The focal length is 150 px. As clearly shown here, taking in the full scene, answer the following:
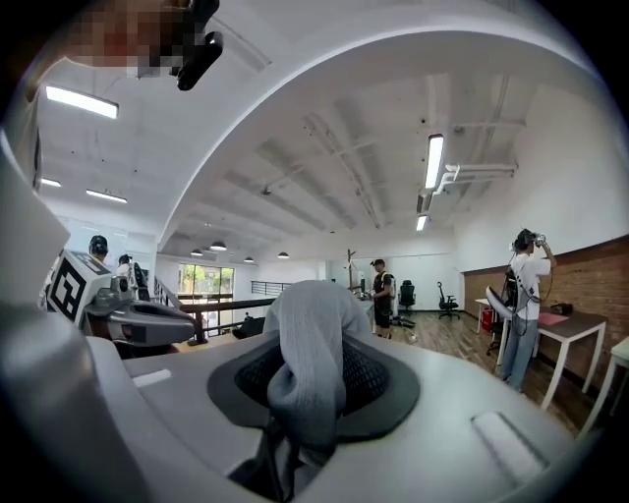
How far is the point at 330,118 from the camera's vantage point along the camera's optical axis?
1762mm

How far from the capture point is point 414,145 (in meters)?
2.005

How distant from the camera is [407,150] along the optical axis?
7.084ft

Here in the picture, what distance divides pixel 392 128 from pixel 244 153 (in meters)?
2.321

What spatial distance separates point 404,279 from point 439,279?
129.6cm

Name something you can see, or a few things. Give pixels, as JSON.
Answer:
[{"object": "cloth", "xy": [310, 325]}]

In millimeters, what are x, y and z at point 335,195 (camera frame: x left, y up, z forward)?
(-643, 1715, 4226)

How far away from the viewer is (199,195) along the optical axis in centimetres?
140.5

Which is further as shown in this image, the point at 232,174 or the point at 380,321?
the point at 232,174

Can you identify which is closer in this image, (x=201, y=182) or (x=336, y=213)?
(x=201, y=182)

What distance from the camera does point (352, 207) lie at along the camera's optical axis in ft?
16.031

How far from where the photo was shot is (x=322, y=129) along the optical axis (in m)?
1.892

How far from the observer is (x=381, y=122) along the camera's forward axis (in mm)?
1719

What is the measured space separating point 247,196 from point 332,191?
2633mm

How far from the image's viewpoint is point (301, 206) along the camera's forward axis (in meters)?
5.196

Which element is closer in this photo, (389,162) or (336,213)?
(389,162)

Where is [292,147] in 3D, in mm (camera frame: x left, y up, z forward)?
(413, 2032, 2487)

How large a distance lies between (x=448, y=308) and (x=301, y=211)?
6007 millimetres
